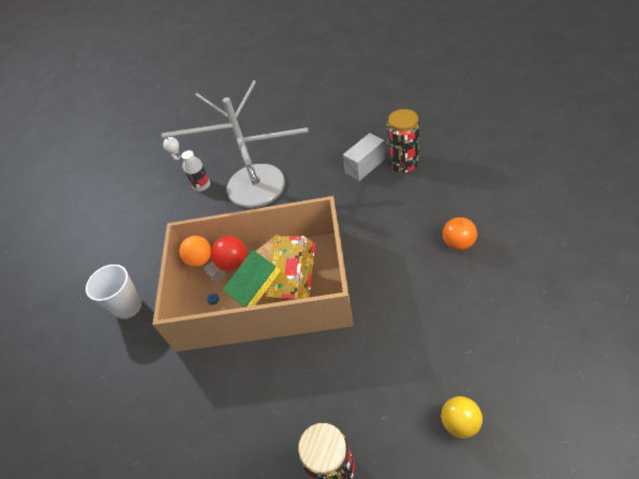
Prompt: Tell me the distance from the camera to the box located at (292, 268). (in centimeters)
Response: 98.0 cm

Prompt: the depth at the block located at (363, 156) (centimeters)?
Response: 121.2 cm

Prompt: What is the depth value of the spot at pixel (278, 221) (centimeters)?
Response: 110.3 cm

